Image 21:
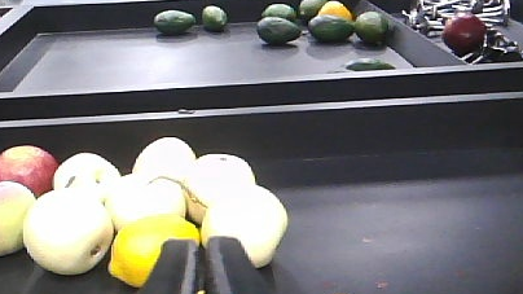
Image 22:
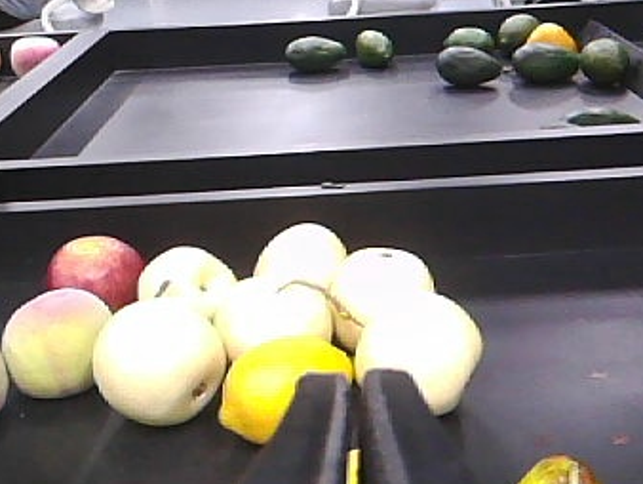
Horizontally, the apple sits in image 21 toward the left.
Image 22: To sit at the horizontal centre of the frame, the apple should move right.
